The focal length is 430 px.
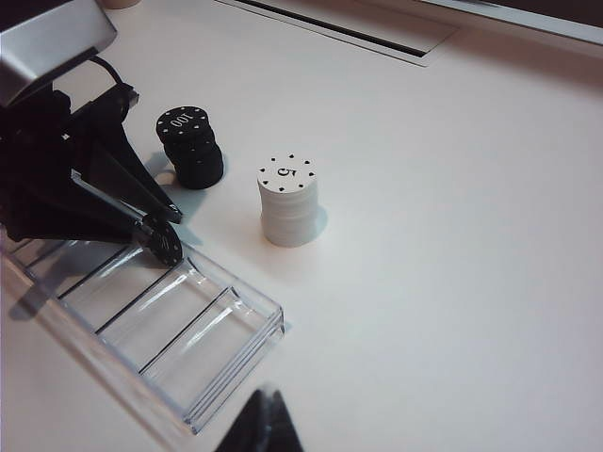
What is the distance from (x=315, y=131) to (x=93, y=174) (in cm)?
19.8

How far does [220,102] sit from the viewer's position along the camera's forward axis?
17.52 inches

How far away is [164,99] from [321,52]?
0.190m

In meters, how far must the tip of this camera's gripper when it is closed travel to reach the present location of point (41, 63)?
0.170

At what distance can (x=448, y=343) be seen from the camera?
251 millimetres

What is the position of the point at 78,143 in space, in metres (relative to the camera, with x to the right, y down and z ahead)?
(-0.139, -0.049, 0.262)

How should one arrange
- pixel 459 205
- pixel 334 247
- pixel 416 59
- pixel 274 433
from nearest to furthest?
1. pixel 274 433
2. pixel 334 247
3. pixel 459 205
4. pixel 416 59

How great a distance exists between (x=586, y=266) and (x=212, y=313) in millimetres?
246

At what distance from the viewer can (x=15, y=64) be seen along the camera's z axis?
0.175 meters

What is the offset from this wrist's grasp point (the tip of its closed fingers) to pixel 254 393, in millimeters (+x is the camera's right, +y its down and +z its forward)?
(-20, 56, 142)

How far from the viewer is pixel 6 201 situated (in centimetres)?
23.1

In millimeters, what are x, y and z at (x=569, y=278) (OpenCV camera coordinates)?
(169, 34, 277)

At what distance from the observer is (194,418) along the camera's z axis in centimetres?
23.0

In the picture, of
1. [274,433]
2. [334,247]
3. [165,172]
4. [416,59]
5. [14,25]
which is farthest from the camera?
[416,59]

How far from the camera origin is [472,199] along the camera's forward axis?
0.330 meters

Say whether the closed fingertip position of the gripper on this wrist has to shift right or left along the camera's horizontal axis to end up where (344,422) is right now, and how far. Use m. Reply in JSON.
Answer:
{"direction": "right", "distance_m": 0.028}

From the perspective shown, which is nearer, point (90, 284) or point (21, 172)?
point (21, 172)

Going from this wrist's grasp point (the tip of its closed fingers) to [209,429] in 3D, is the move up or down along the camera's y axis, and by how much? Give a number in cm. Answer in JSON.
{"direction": "down", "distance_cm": 7.0}

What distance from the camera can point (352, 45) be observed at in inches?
20.25

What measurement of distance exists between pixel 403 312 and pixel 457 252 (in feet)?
0.207

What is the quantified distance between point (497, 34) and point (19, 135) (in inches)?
19.92

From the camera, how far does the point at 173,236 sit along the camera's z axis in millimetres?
282

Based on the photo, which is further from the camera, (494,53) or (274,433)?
(494,53)

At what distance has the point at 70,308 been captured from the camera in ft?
0.924

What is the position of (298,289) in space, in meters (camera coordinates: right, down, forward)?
(-0.006, 0.043, 0.282)

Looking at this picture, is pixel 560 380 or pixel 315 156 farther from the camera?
pixel 315 156

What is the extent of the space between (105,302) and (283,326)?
0.394ft
